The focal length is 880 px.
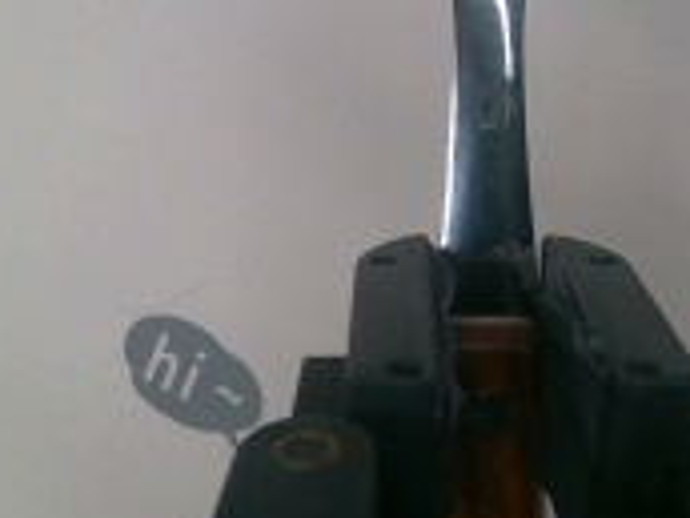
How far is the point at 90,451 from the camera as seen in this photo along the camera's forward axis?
0.183m

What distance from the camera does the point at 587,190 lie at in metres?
0.161

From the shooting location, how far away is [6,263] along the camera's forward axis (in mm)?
192

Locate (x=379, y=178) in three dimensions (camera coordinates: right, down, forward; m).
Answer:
(0.007, -0.016, 0.172)

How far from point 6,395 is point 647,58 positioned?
147mm

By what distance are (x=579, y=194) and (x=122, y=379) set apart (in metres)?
0.099

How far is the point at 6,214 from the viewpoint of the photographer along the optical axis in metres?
0.193

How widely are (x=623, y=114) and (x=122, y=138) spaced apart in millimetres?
102

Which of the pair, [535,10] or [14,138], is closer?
[535,10]

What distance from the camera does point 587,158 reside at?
0.528ft

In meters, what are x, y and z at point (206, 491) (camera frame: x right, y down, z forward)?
(-0.027, 0.046, 0.176)

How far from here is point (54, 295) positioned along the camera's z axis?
188 millimetres

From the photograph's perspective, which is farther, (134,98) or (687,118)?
(134,98)

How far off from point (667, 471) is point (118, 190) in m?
0.140

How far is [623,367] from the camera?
0.243 ft

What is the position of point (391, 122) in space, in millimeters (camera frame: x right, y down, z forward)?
(9, -27, 172)

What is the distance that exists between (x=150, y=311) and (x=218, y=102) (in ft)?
0.148

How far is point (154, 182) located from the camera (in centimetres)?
18.5

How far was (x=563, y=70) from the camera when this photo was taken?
0.163 meters

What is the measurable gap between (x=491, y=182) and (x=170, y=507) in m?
0.112
